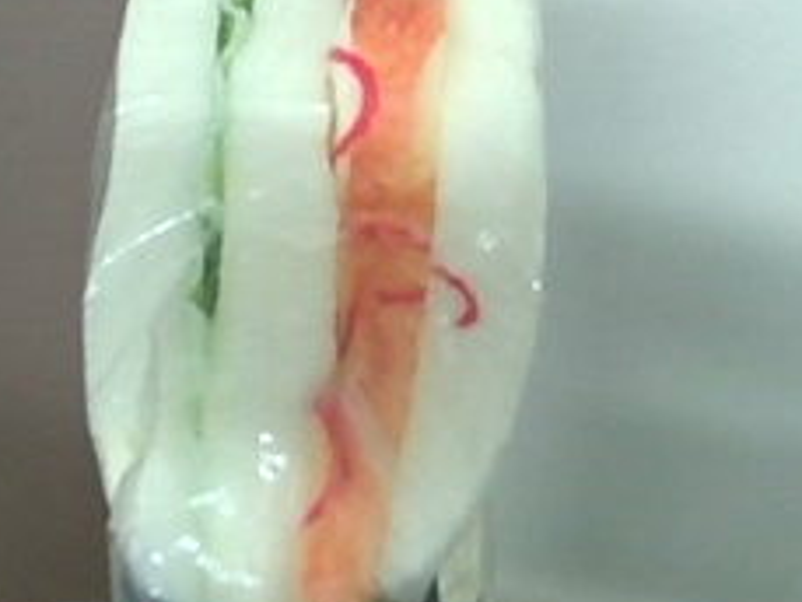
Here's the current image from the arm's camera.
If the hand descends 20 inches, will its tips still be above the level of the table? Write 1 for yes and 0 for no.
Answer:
0
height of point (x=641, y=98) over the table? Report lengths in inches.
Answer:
0.0
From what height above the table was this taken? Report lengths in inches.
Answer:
13.8
